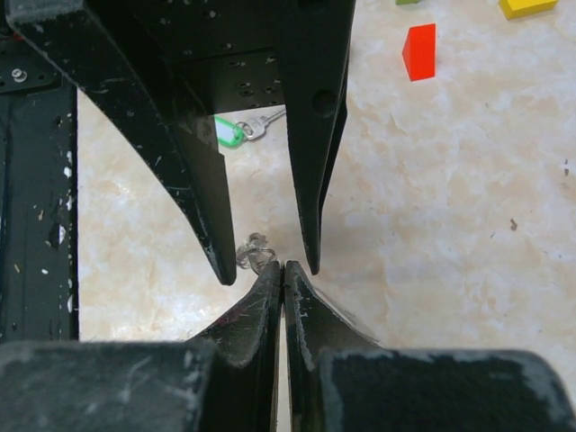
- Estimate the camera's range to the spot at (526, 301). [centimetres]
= 31.2
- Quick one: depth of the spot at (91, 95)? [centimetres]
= 11.3
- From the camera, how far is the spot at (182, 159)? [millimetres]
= 133
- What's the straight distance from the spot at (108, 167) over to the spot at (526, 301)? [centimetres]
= 38.9
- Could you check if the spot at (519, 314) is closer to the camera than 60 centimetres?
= yep
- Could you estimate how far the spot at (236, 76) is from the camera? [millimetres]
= 150
